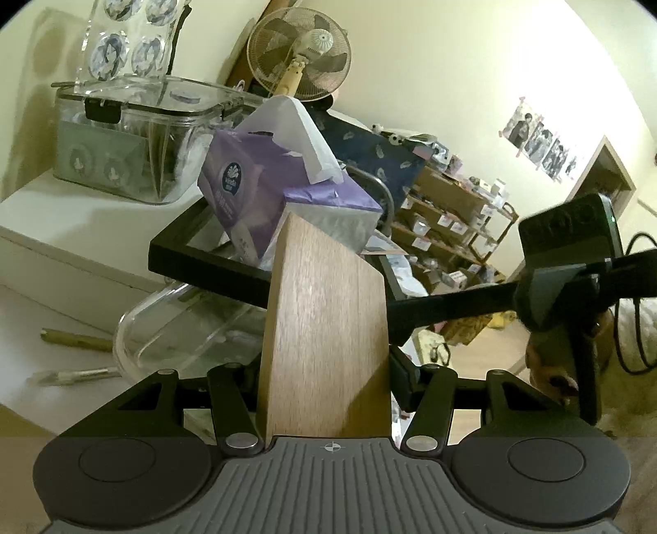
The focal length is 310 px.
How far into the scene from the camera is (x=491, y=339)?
1972mm

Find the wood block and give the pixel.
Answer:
[325,329]

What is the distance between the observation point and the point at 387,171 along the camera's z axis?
1.322 m

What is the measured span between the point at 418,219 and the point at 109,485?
167.5cm

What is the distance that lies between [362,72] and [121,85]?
4.376 feet

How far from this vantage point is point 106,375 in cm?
18.4

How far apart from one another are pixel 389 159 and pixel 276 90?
0.608 metres

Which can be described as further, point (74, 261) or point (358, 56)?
point (358, 56)

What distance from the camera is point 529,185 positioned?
1.643 meters

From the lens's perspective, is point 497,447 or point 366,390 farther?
point 366,390

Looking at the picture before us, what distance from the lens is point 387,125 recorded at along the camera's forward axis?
137.3cm

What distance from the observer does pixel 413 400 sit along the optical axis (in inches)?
3.88

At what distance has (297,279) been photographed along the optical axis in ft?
0.369

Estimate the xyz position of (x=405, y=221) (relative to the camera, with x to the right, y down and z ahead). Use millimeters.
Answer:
(398, -339, 1598)

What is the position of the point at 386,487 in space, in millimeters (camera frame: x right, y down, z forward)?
(10, 38, 47)

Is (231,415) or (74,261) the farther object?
(74,261)

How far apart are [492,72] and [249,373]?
188.6 centimetres

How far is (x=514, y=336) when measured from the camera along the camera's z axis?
222.1cm

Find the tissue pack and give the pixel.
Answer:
(263, 189)
